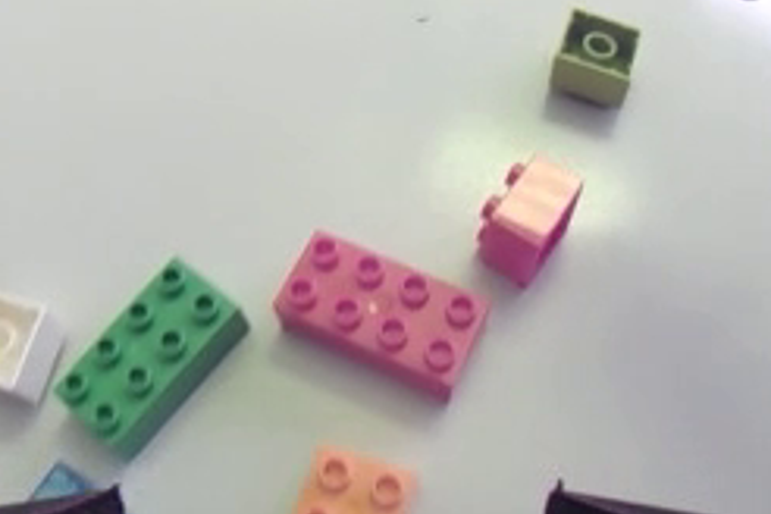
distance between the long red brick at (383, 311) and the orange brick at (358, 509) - 6.2 cm
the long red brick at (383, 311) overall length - 6.4 cm
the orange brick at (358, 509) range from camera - 20.1 cm
